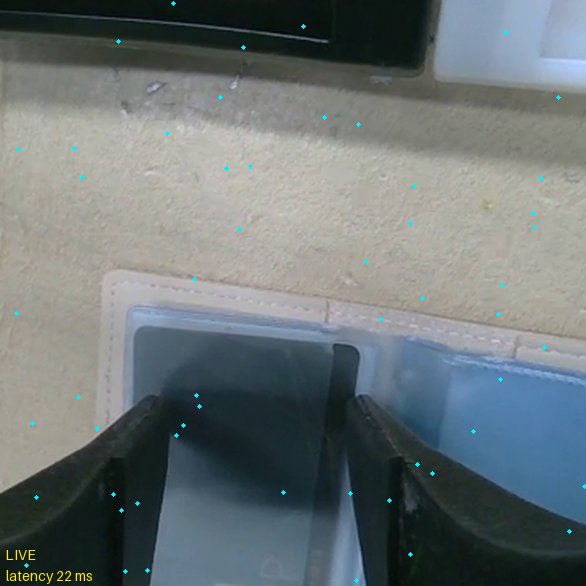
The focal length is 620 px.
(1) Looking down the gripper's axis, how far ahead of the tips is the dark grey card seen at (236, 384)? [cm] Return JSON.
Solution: {"value_cm": 0.8}
